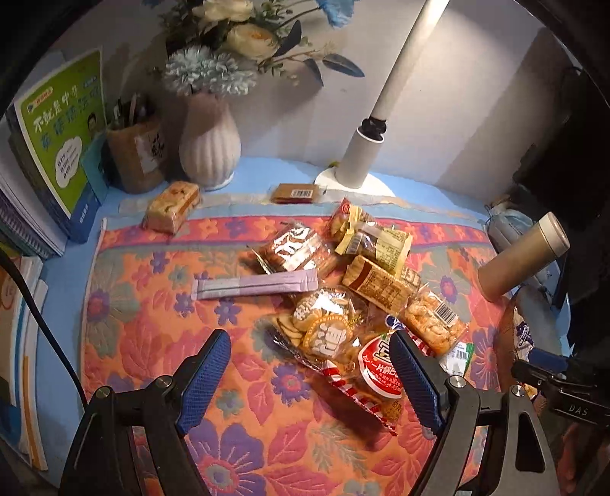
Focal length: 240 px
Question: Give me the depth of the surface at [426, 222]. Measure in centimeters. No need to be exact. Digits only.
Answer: 37

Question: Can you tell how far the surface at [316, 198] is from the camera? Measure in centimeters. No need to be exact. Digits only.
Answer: 34

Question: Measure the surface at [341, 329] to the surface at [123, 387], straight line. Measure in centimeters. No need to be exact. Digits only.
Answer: 24

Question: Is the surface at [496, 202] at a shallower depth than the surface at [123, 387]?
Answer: no

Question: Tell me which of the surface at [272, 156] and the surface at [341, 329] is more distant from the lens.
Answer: surface at [272, 156]

